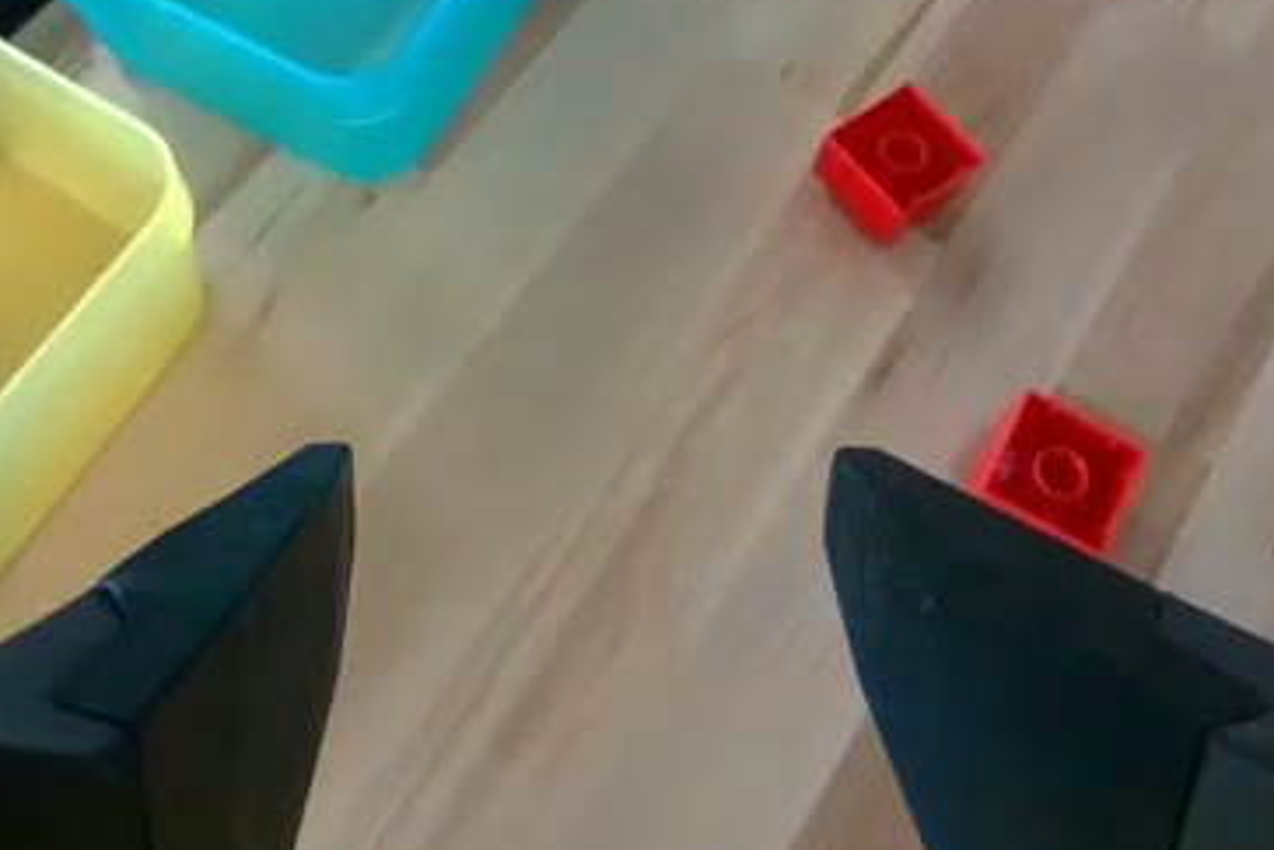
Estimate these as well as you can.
<question>If I push the red block at (901,159) from its right side, will it move toward the centre or away from the centre of the photo?</question>
<answer>Toward the centre</answer>
<question>If you counted objects on each side of the photo's vertical midline, which side's count, right or left, would leave out the red block at (901,159)?</question>
<answer>Left</answer>
